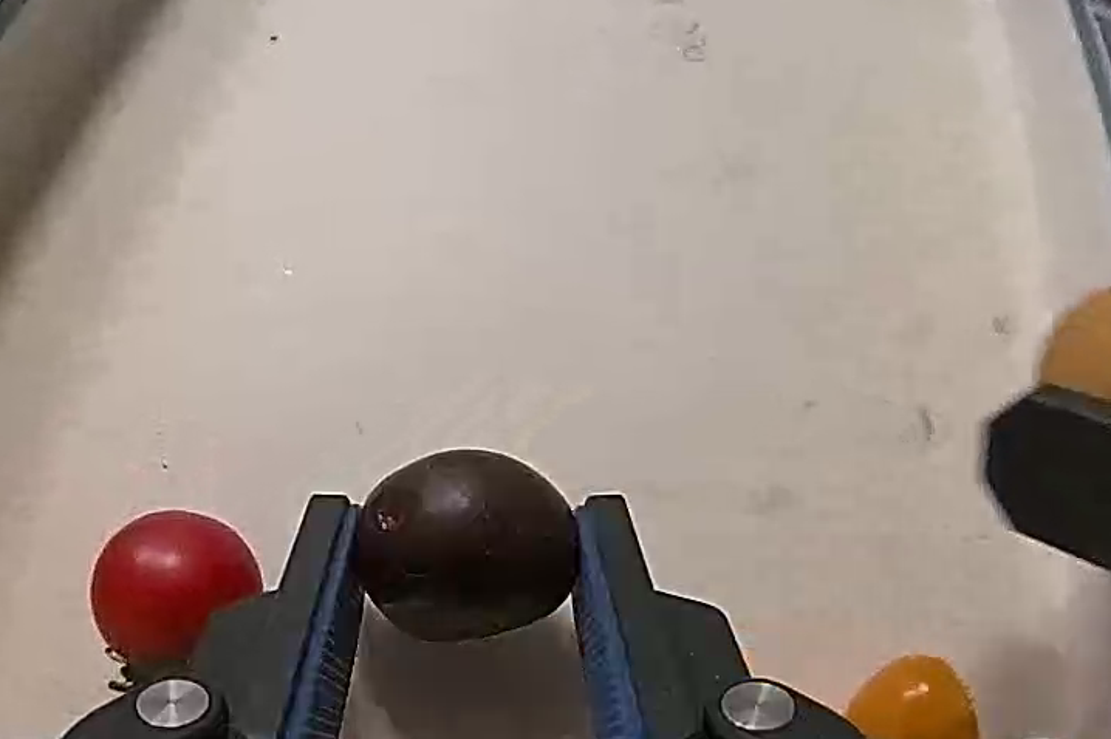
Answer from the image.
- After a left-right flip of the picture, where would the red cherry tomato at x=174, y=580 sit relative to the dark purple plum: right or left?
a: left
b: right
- b
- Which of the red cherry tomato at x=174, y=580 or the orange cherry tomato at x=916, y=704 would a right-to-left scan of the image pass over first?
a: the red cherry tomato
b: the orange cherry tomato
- b
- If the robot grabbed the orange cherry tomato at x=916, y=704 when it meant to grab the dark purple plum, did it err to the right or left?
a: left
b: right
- b
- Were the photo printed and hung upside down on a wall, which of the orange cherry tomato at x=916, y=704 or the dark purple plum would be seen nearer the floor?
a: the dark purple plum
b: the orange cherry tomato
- a
